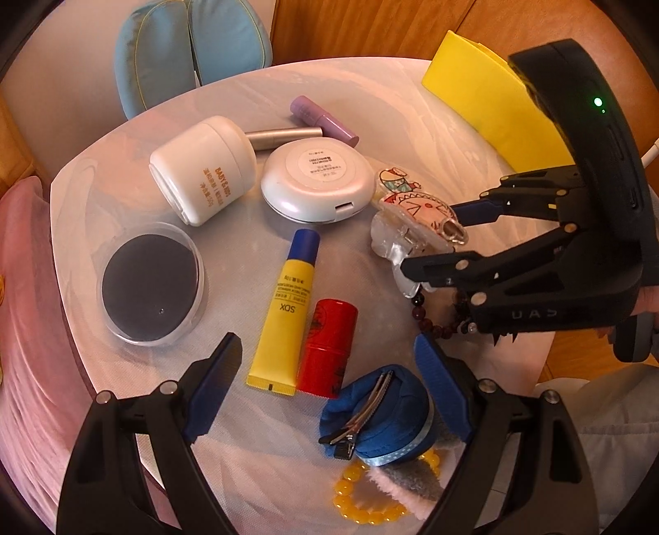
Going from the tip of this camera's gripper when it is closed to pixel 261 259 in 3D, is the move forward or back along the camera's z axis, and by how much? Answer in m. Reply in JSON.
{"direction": "forward", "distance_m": 0.030}

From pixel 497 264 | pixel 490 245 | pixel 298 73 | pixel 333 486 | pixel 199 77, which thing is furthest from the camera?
pixel 199 77

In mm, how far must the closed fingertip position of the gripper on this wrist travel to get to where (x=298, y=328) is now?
18

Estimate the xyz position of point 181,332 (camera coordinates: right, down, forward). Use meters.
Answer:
(-0.078, 0.033, 0.117)

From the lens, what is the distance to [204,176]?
0.386ft

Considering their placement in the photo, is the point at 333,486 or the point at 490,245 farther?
the point at 490,245

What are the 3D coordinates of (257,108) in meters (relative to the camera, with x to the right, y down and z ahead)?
(-0.071, -0.164, 0.210)

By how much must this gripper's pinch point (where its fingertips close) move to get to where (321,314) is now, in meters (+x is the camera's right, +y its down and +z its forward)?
(-0.003, -0.011, 0.006)

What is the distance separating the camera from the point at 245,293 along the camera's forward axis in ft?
0.494

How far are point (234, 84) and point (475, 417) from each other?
1.123ft

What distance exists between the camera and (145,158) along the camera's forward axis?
0.165m

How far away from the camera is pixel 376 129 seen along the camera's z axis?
23.5 cm

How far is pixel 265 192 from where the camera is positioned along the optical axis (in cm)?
15.6

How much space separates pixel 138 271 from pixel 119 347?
2.17 inches

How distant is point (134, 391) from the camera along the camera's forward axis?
0.110m

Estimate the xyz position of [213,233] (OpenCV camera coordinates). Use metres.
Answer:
(-0.077, -0.025, 0.158)

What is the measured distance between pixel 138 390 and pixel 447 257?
0.659 feet

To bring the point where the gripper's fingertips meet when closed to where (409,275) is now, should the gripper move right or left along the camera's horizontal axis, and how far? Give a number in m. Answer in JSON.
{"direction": "right", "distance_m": 0.051}

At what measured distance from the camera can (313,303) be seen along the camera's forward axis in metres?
0.158

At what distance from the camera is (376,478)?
0.092 metres

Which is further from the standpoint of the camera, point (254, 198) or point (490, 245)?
point (490, 245)

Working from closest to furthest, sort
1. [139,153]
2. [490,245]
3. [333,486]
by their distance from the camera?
[333,486] < [139,153] < [490,245]

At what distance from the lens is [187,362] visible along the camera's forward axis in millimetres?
127

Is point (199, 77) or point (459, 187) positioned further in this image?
point (199, 77)

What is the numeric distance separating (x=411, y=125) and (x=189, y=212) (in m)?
0.264

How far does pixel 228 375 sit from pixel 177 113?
0.830ft

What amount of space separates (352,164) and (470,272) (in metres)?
0.113
